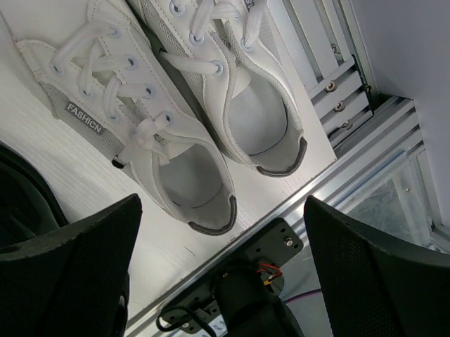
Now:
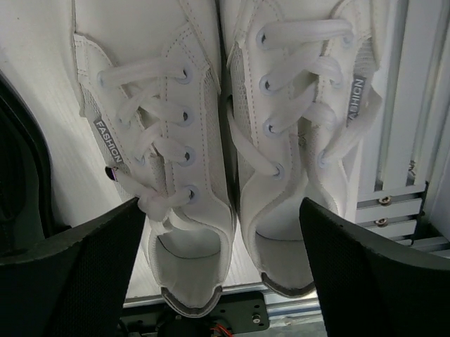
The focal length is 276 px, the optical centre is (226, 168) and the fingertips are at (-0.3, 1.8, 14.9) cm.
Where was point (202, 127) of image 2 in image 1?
[147, 65]
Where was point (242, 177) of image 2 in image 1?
[198, 92]
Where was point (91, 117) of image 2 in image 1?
[61, 107]
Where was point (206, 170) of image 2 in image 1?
[168, 95]
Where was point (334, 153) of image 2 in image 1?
[250, 35]
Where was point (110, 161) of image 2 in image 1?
[97, 139]
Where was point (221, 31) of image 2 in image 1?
out of view
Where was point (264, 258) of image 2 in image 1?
[253, 158]
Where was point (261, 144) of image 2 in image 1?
[195, 54]
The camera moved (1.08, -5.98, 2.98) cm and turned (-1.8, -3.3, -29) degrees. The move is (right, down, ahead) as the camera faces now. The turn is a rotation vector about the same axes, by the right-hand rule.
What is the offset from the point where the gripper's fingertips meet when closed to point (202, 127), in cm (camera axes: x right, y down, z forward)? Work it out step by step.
Same point in image 1: (147, 65)
Lens distortion: small
Corrected for the turn = (147, 65) rotated by (1.8, 3.3, 29) degrees = (224, 35)
Parallax in y = 35 − 127 = -92 px
Pixels from centre = 35 − 168 = -133 px
Depth = (focal length × move down − pixels from centre × move ahead) ÷ parallax = (276 × (-5.98) − (-133) × 2.98) ÷ (-92) = (-1650.48 − (-396.34)) ÷ (-92) = -1254.14 ÷ (-92) = 13.6 cm
Right of the camera = (x − centre x) × depth ÷ focal length = (202 − 226) × 13.6 ÷ 276 = -1.2 cm
Down from the camera = (y − centre y) × depth ÷ focal length = (127 − 168) × 13.6 ÷ 276 = -2.0 cm
From the fingertips = (right, down, depth) − fingertips = (-1.2, -2.0, 13.6) − (-0.3, 1.8, 14.9) = (-0.9, -3.8, -1.3) cm
If I closed now, would that point be between the fingertips? no
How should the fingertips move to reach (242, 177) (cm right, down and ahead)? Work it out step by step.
Same point in image 1: (198, 92)
Lens distortion: small
Corrected for the turn = (198, 92) rotated by (1.8, 3.3, 29) degrees = (256, 83)
Parallax in y = 83 − 177 = -94 px
Pixels from centre = 83 − 168 = -85 px
Depth = (focal length × move down − pixels from centre × move ahead) ÷ parallax = (276 × (-5.98) − (-85) × 2.98) ÷ (-94) = (-1650.48 − (-253.3)) ÷ (-94) = -1397.18 ÷ (-94) = 14.9 cm
Right of the camera = (x − centre x) × depth ÷ focal length = (242 − 226) × 14.9 ÷ 276 = 0.9 cm
Down from the camera = (y − centre y) × depth ÷ focal length = (177 − 168) × 14.9 ÷ 276 = 0.5 cm
From the fingertips = (right, down, depth) − fingertips = (0.9, 0.5, 14.9) − (-0.3, 1.8, 14.9) = (1.2, -1.3, 0.0) cm
If I closed now, would that point be between the fingertips? maybe
